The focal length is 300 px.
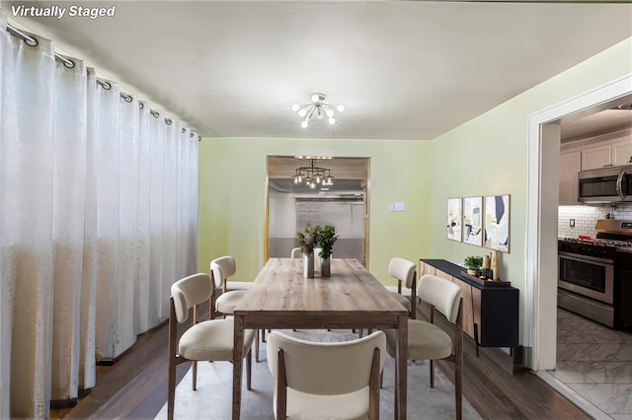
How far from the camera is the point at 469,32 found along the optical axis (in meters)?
1.72

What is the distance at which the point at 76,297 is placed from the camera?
6.68 ft

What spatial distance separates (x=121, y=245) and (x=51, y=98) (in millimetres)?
1328

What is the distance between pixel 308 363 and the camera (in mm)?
1195

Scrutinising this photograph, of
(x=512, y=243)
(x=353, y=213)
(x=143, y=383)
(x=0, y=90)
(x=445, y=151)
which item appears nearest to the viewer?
(x=0, y=90)

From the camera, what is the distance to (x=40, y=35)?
1.89m

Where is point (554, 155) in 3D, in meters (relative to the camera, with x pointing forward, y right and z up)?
(2.42, 1.95, 0.45)

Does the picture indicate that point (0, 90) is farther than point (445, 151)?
No

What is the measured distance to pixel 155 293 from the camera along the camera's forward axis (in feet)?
10.7

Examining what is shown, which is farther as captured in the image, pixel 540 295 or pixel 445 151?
pixel 445 151

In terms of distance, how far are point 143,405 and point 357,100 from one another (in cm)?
300

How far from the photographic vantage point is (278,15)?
1.62 m

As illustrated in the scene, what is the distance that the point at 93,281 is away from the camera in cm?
221

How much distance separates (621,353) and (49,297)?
464 cm

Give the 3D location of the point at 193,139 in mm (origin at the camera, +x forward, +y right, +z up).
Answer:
(4121, -1711, 983)

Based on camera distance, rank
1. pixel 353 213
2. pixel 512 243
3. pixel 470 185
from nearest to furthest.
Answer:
pixel 512 243, pixel 470 185, pixel 353 213

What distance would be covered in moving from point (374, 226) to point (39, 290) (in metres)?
3.92

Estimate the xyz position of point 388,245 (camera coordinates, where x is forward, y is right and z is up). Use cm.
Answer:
(470, 115, -57)

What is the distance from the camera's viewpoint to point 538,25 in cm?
165

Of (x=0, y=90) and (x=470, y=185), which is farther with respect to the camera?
(x=470, y=185)

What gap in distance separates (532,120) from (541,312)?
5.19 feet

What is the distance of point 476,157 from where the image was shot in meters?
3.36

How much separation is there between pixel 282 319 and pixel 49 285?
1474mm
